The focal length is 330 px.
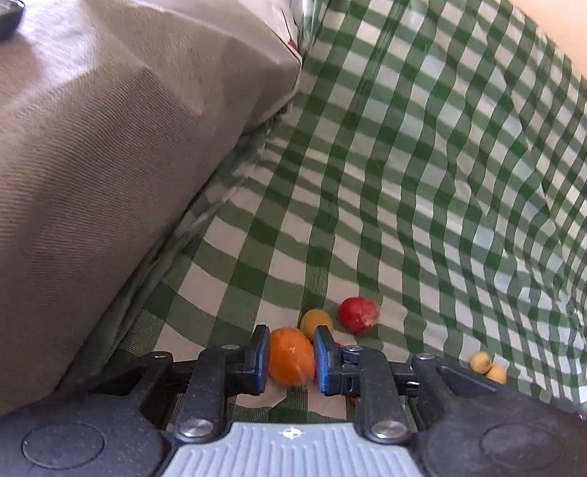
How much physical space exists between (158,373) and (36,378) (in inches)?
3.29

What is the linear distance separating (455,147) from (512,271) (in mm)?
233

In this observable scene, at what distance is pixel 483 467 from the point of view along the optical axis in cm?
4.1

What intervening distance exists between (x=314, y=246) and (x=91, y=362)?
0.769 ft

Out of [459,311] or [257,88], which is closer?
[257,88]

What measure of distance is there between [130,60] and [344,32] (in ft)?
1.40

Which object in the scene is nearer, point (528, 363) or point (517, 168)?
point (528, 363)

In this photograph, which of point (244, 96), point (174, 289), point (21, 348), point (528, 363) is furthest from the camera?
point (528, 363)

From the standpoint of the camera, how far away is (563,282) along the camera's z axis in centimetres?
53.3

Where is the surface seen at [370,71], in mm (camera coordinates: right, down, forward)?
(118, -259, 451)

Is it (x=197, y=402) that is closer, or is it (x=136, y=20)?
(x=197, y=402)

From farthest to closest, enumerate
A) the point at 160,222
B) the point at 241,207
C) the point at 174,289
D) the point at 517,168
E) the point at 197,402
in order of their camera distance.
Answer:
the point at 517,168
the point at 241,207
the point at 174,289
the point at 160,222
the point at 197,402

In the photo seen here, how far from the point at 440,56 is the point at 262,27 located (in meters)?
0.31

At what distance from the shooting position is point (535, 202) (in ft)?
1.63

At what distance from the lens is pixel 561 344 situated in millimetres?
432

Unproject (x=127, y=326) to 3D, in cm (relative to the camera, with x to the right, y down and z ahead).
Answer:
(-9.9, 5.1, 17.1)

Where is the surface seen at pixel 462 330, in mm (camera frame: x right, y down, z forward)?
(208, 111, 352)

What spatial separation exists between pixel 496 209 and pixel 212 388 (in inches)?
22.90

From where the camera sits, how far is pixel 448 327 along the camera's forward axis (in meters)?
0.34

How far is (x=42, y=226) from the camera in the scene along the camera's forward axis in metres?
0.09

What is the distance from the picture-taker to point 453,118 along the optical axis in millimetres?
469

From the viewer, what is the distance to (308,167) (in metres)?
0.44

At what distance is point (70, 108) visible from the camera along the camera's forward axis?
8.5cm
